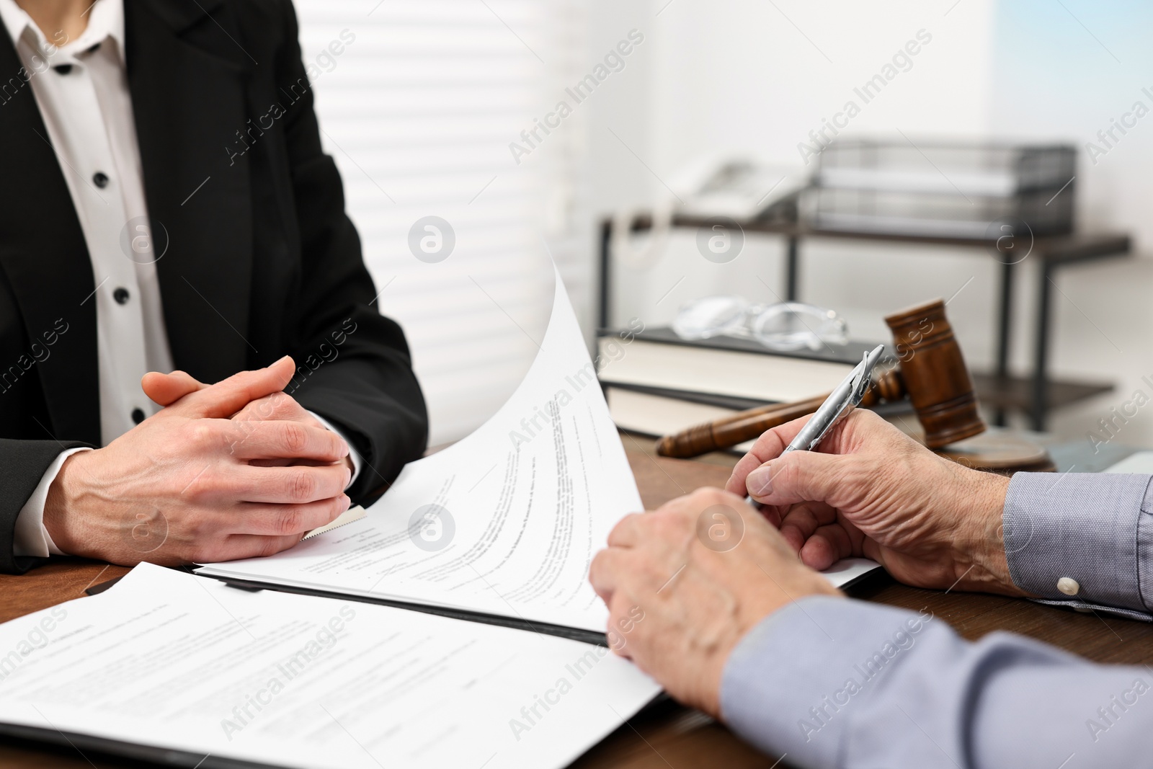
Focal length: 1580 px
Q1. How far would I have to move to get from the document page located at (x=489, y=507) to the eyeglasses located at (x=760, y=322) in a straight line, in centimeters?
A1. approx. 40.4 cm

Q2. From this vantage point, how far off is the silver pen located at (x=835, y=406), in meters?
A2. approx. 0.916 m

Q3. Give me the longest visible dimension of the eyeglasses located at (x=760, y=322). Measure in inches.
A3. approx. 5.5 in

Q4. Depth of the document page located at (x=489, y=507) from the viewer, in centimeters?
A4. approx. 96.7 cm

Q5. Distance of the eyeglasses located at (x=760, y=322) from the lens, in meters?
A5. approx. 1.292 m

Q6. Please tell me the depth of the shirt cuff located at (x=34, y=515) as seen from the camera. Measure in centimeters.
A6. approx. 94.4 cm

